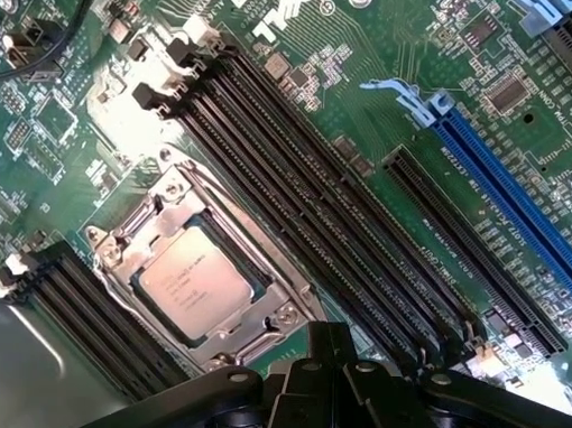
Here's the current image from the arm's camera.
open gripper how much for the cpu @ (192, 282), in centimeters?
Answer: 3.9
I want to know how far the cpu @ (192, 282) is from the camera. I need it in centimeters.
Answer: 18.4
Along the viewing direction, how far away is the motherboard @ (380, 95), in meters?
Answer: 0.150
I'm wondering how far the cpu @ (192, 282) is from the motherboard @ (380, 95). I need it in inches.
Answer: 4.1
